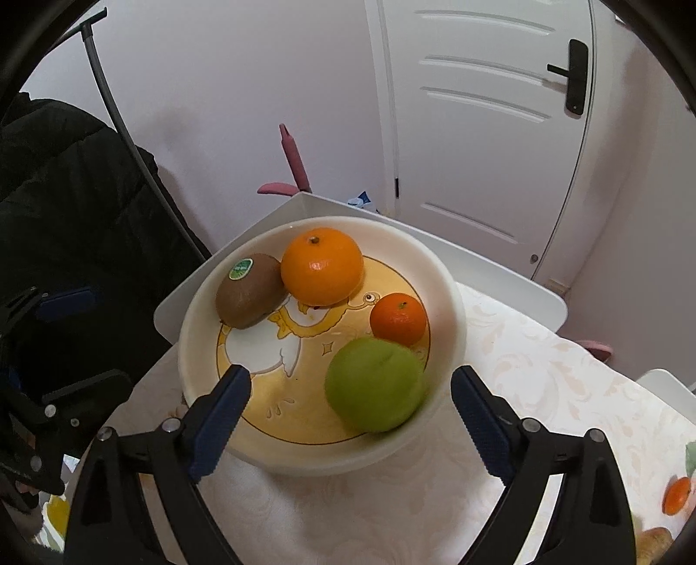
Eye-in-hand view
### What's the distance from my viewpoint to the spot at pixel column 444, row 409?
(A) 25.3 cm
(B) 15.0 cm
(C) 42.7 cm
B

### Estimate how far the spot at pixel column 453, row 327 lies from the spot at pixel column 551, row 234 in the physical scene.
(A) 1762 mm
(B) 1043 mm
B

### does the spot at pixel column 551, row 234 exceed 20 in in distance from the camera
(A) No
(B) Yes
B

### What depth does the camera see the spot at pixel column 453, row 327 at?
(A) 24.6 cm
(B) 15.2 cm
B

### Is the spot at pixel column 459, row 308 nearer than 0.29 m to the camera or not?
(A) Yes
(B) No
A

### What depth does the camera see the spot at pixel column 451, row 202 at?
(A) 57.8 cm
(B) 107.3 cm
B

